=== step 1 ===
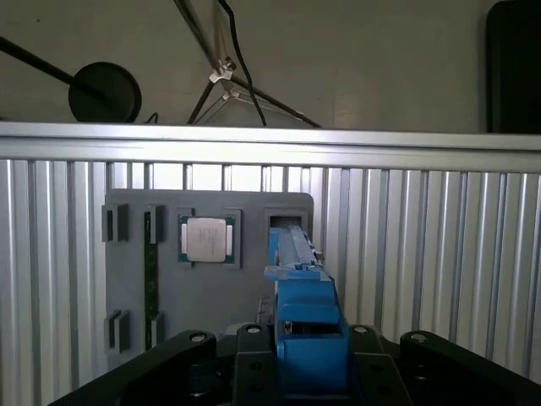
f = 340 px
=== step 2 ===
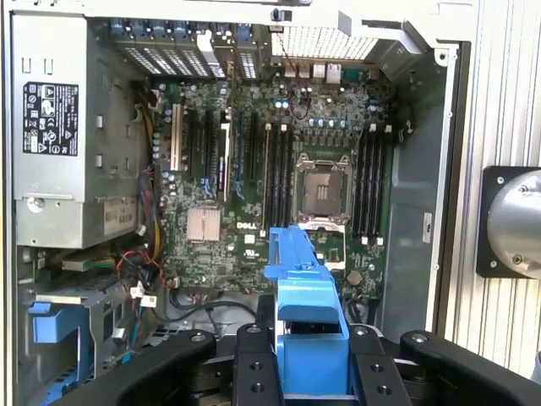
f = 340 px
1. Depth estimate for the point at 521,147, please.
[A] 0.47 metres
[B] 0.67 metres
A
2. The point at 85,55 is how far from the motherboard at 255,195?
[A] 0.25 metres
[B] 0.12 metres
A
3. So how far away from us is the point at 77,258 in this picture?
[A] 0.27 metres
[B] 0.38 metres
B
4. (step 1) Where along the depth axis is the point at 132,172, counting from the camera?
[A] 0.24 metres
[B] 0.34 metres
B
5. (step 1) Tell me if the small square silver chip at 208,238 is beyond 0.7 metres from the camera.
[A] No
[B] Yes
A
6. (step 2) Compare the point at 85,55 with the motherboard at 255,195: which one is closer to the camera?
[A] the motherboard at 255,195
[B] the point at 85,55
B
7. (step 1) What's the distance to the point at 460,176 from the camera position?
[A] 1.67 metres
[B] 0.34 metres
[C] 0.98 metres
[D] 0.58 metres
B
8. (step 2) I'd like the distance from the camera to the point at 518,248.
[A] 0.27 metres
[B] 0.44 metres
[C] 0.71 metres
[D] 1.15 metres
B
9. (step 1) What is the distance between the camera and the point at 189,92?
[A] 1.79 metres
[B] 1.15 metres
B
